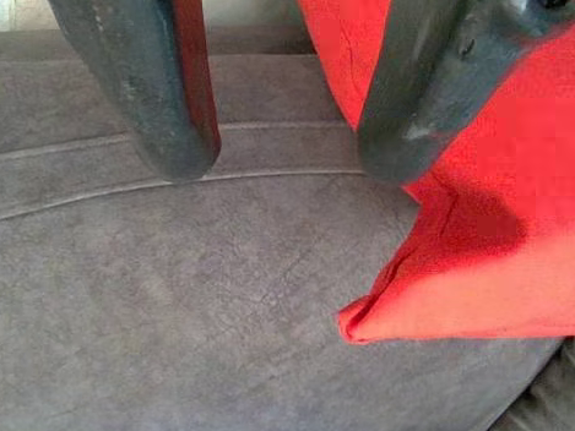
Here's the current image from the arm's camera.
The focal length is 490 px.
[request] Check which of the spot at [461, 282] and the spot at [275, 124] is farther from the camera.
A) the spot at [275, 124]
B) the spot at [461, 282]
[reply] A
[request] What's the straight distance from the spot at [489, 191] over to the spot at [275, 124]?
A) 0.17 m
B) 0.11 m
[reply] A
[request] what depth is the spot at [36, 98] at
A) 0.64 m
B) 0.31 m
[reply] B
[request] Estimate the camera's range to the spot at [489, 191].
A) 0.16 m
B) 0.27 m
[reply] A
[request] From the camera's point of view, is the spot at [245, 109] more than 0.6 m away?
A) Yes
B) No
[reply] B
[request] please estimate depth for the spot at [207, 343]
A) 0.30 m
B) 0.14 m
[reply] A
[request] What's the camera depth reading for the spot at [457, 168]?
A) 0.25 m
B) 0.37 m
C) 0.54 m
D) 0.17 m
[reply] D
